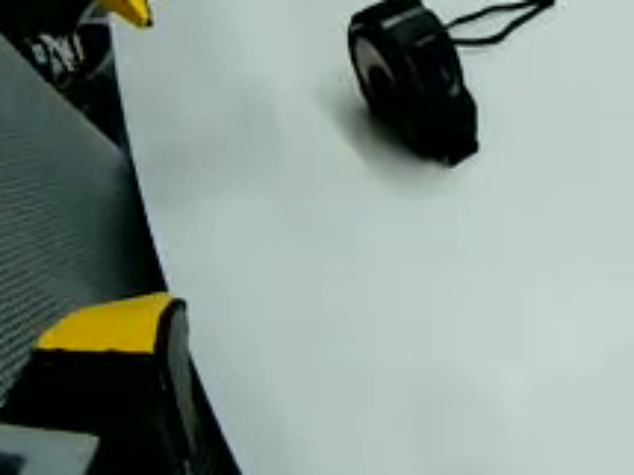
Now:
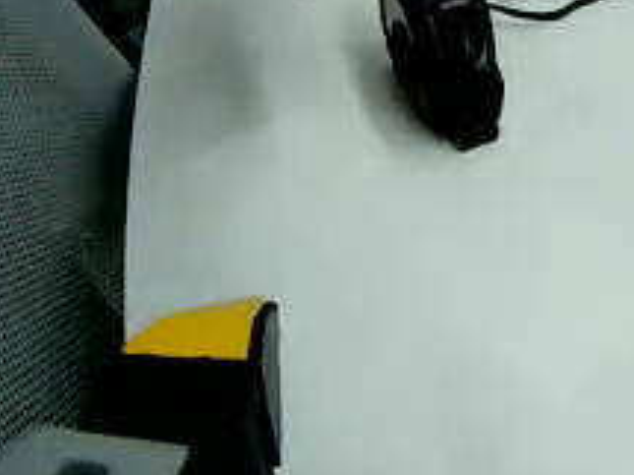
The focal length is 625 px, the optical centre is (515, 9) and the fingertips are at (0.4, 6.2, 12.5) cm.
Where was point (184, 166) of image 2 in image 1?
[204, 230]
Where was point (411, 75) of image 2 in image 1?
[392, 111]
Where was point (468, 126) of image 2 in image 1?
[456, 146]
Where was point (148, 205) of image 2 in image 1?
[179, 273]
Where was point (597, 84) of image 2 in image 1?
[549, 91]
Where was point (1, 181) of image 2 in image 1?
[44, 274]
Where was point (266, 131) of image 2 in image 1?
[266, 185]
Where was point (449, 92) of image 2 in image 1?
[432, 120]
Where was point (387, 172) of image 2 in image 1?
[382, 201]
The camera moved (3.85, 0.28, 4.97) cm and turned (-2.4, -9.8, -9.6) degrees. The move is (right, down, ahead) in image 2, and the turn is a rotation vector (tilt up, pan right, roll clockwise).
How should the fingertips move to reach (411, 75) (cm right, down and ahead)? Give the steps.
Match in image 1: (392, 111)
Lens distortion: small
Without the rotation = (392, 111) rotated by (2.4, 9.8, 9.6) degrees = (488, 70)
Shift in x = 488 - 411 = 77 px
Pixels from centre = 488 - 515 = -27 px
Depth = (focal length * move right - pixels from centre * move ahead) / shift = (625 * 3.85 - (-27) * 4.97) / 77 = (2406.25 - (-134.19)) / 77 = 2540.44 / 77 = 33.0 cm
Right of the camera = (x - centre x) * depth / focal length = (411 - 515) * 33.0 / 625 = -5.5 cm
Down from the camera = (y - centre y) * depth / focal length = (75 - 9) * 33.0 / 625 = 3.5 cm
Offset = (right, down, depth) - fingertips = (-5.5, 3.5, 33.0) - (0.4, 6.2, 12.5) = (-5.9, -2.7, 20.5) cm
Between the fingers? no
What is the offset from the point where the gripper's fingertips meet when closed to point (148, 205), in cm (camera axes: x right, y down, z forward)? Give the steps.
Match in image 1: (179, 273)
Lens distortion: large, but it has little effect on this depth
Without the rotation = (179, 273) rotated by (2.4, 9.8, 9.6) degrees = (277, 179)
Shift in x = 277 - 148 = 129 px
Pixels from centre = 277 - 515 = -238 px
Depth = (focal length * move right - pixels from centre * move ahead) / shift = (625 * 3.85 - (-238) * 4.97) / 129 = (2406.25 - (-1182.86)) / 129 = 3589.11 / 129 = 27.8 cm
Right of the camera ~ -19.4 cm
Down from the camera ~ 10.3 cm
Offset = (right, down, depth) - fingertips = (-19.4, 10.3, 27.8) - (0.4, 6.2, 12.5) = (-19.8, 4.1, 15.3) cm
Between the fingers? no
